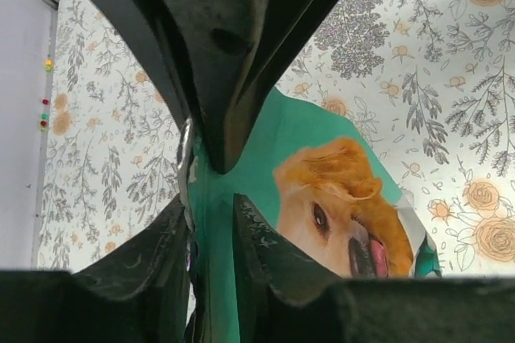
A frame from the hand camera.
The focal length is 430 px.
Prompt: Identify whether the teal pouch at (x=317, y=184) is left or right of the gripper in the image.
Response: Looks like right.

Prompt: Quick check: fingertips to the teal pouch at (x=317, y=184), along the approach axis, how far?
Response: 1.3 inches more.

